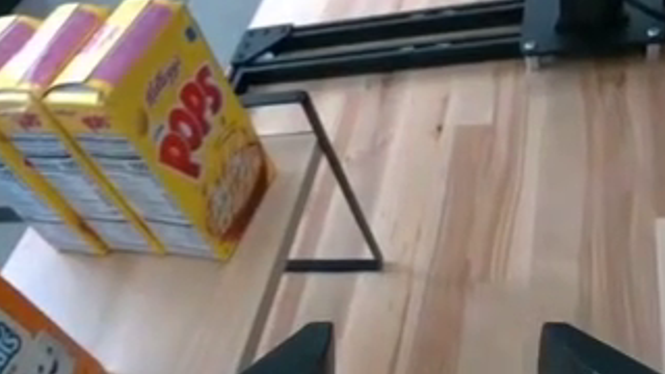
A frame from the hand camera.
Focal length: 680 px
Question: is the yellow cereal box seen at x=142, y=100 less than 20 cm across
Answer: yes

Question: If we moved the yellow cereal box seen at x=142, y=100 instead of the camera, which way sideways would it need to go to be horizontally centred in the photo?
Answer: right

